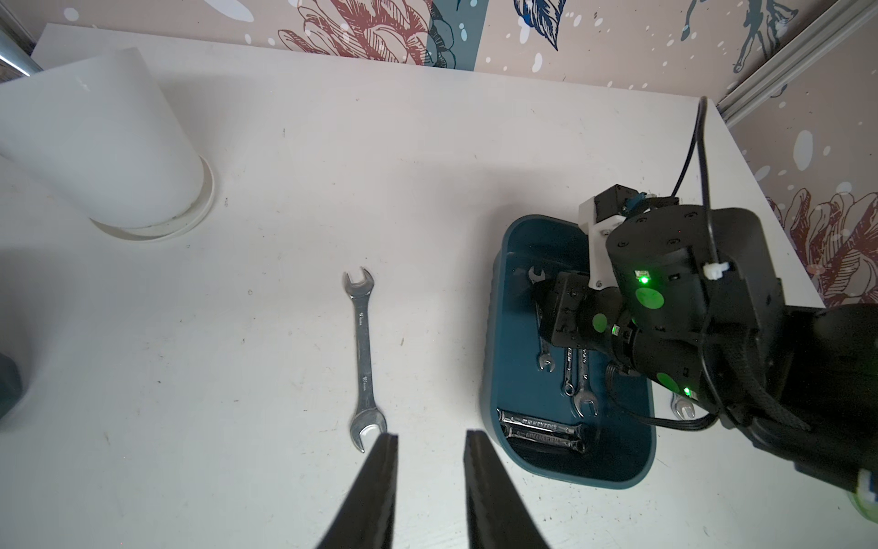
<question>You're trying to reach the wrench near [367, 416]. Move left or right?</question>
<answer>Left.</answer>
<question>Given the gripper's current pointing direction, how far ahead of the fingertips is the wrench near [367, 416]?</question>
<answer>About 14.7 cm.</answer>
